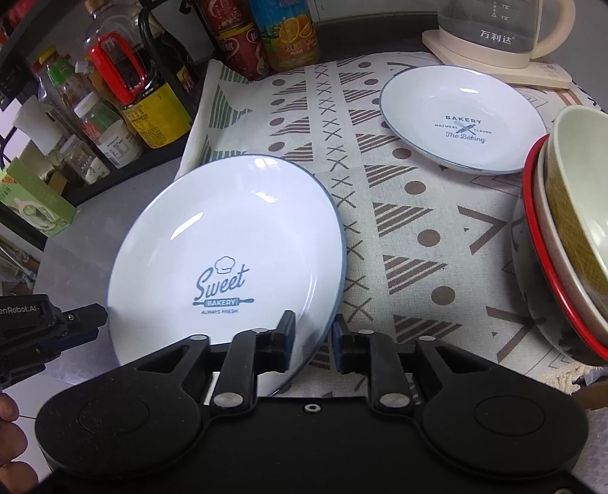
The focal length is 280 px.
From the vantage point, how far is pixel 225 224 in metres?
0.20

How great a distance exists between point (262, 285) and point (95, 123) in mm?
338

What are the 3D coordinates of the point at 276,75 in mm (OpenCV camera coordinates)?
(-51, -249, 345)

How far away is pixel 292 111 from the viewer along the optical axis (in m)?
0.30

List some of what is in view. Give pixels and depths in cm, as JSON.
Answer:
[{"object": "patterned cloth", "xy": [380, 212], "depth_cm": 21.4}]

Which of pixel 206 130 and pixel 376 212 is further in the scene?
pixel 206 130

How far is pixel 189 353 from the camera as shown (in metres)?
0.08

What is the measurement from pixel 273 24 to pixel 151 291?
0.34 metres

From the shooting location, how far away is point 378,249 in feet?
0.66

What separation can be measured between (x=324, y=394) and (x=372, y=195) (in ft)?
0.50

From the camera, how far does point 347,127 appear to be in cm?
26.9

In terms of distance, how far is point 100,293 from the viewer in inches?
10.25

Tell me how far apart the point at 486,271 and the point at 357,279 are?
0.315 feet

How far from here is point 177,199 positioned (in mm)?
207

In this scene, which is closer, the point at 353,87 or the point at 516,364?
the point at 516,364

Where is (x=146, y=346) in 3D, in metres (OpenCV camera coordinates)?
(-0.114, 0.066, 0.164)

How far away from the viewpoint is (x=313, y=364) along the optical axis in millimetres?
173

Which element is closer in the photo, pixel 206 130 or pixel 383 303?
pixel 383 303
